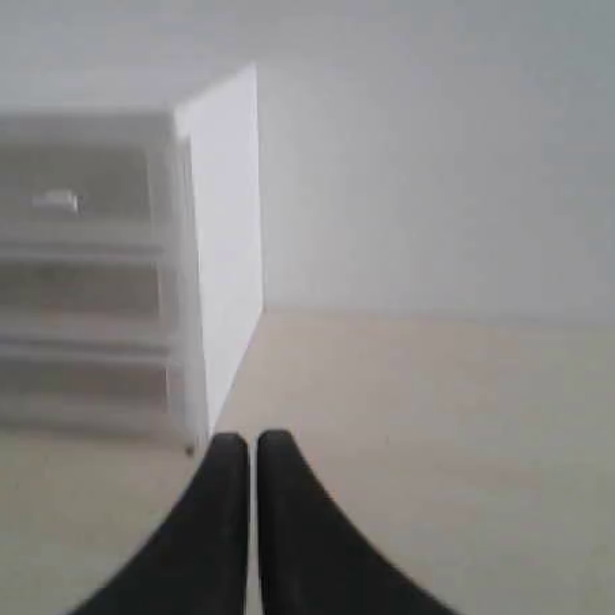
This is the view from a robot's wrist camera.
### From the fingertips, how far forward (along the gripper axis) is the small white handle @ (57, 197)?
around 0.341 m

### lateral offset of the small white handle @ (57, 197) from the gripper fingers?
left 0.127 m

